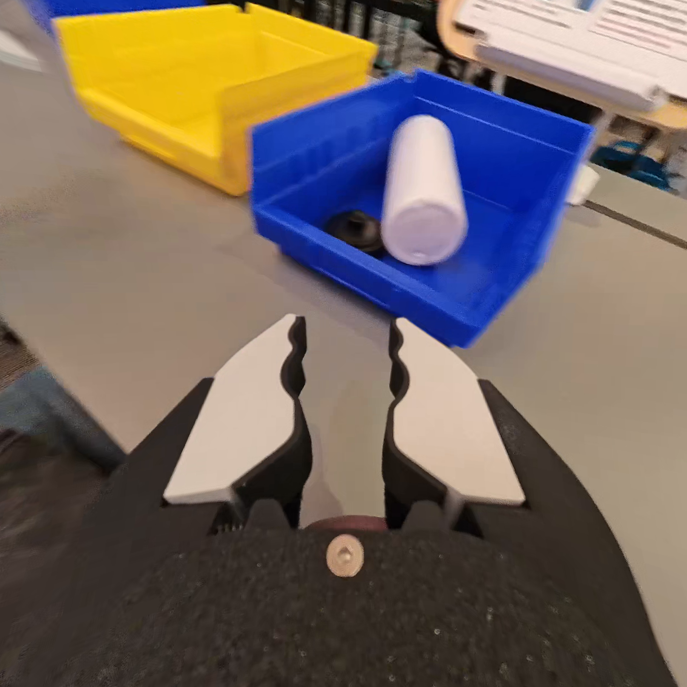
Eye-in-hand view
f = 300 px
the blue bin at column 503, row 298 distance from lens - 19 centimeters
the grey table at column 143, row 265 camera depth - 27 centimeters
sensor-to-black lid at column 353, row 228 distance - 29 centimeters
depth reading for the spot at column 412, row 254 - 29 centimeters
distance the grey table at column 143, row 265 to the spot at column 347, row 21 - 318 centimeters
